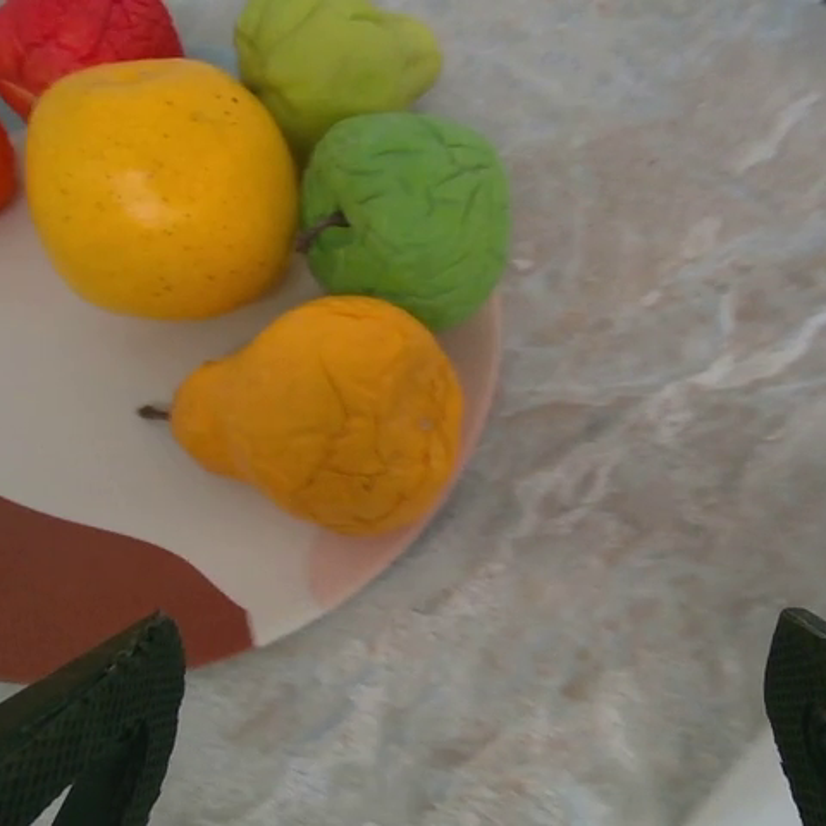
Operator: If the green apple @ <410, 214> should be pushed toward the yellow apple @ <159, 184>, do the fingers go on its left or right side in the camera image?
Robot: right
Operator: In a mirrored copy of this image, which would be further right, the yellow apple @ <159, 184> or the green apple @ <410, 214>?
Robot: the yellow apple
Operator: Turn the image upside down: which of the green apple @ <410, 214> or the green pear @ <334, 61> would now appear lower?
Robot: the green pear
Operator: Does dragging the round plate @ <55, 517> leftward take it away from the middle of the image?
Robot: yes
